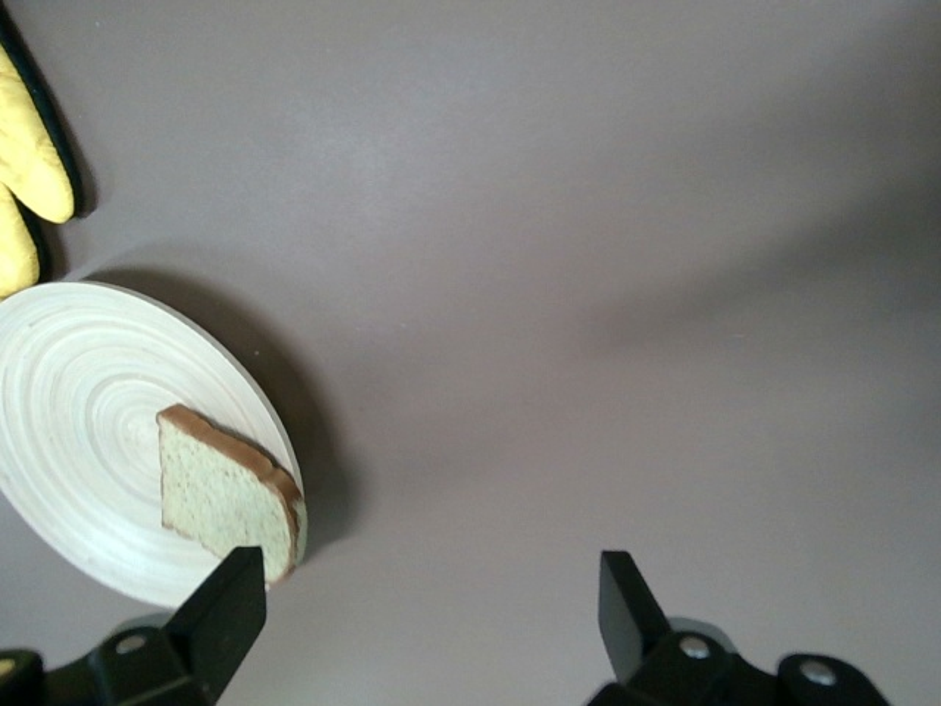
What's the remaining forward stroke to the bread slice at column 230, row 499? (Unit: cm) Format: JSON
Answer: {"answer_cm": 25.2}
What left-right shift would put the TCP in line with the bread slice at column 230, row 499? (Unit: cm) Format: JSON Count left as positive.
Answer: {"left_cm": 16.9}
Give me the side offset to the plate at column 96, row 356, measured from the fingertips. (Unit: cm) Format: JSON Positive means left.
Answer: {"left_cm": 27.9}
